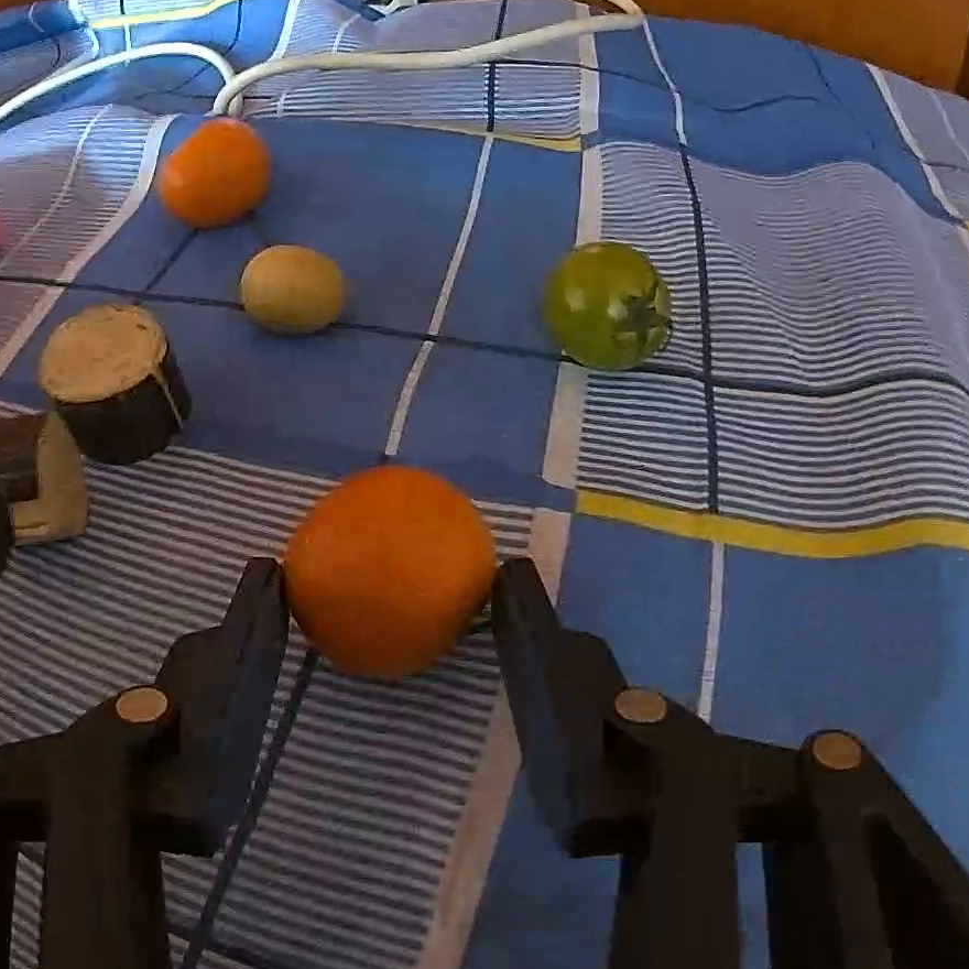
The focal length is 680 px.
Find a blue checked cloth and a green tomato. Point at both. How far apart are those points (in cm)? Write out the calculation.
Blue checked cloth: pixel (845, 399), depth: about 15.2 cm
Green tomato: pixel (608, 302), depth: about 15.6 cm
Gap in the image plane: about 7.3 cm
Depth gap = 15.6 - 15.2 = 0.4 cm
Straight-line distance = sqrt(gap in the image plane^2 + depth gap^2) = sqrt(7.3^2 + 0.4^2) = 7.3 cm
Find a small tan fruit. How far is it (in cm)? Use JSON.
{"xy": [291, 289], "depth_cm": 18.1}
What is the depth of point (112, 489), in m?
0.16
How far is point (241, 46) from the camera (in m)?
0.36
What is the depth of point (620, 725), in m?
0.07
